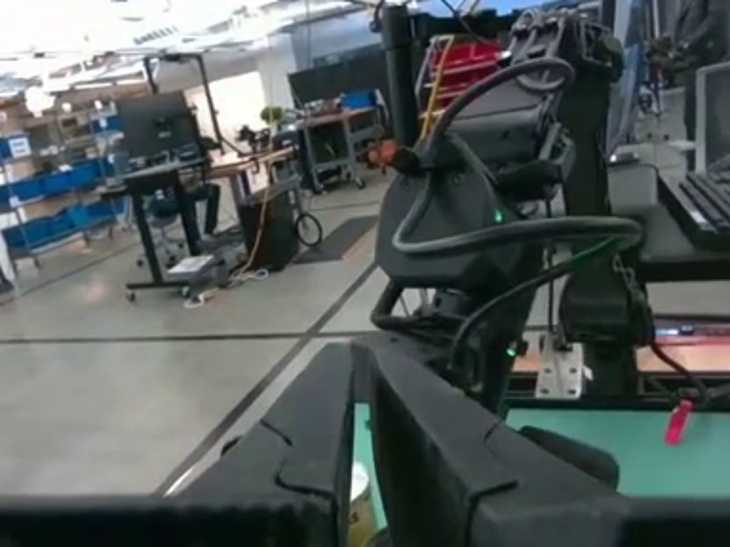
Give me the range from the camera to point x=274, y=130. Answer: Somewhere near 5.74 m.
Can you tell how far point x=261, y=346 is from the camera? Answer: 3.47 m.
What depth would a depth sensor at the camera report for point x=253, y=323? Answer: 3.86 m.
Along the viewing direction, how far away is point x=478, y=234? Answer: The camera is 0.30 m from point x=478, y=234.
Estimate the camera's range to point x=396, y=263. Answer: It's about 0.32 m away.
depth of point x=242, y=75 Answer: About 5.84 m from the camera.
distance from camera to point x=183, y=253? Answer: Depth: 5.17 m.
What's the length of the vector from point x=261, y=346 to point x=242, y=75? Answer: Around 3.38 m, point to point.
